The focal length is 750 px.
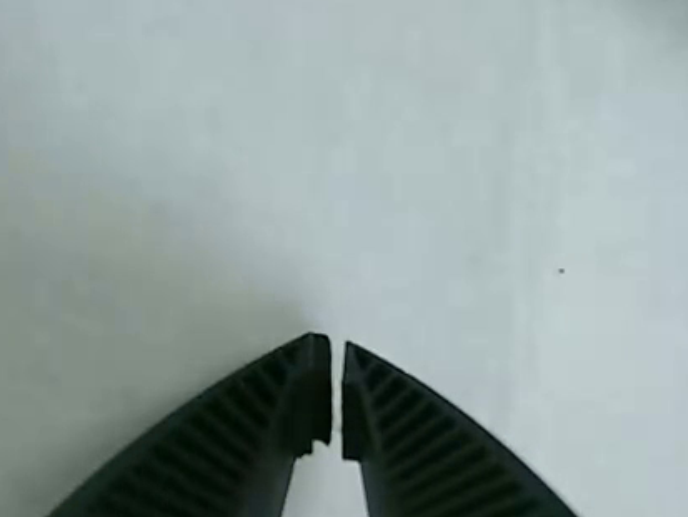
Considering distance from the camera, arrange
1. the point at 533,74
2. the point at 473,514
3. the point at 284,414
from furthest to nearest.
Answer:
1. the point at 533,74
2. the point at 284,414
3. the point at 473,514

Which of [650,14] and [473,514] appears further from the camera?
[650,14]

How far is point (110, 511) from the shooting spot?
0.090 m

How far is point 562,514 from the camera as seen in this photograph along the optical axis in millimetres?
90

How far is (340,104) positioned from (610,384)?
0.071 m

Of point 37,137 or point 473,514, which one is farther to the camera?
point 37,137

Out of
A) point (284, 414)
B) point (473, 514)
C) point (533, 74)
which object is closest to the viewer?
point (473, 514)

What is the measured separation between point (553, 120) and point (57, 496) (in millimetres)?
106

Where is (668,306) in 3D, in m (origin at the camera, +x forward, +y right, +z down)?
(0.140, 0.061, 0.009)

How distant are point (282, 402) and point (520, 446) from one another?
5.0 centimetres

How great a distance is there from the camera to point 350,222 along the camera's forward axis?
0.130 m

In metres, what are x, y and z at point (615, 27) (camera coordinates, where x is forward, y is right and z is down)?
(0.137, 0.050, -0.043)

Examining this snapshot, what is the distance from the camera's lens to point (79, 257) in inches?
4.83

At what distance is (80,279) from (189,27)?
4.5 cm

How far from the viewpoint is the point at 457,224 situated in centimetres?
13.3

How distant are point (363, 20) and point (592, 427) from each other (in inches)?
3.32

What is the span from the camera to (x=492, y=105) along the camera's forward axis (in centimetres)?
13.4

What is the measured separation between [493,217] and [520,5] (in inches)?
1.51

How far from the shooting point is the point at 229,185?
0.414 feet

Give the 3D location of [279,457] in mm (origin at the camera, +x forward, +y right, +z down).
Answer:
(108, -9, 28)

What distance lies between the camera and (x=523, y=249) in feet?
0.443

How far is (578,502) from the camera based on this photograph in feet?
0.454
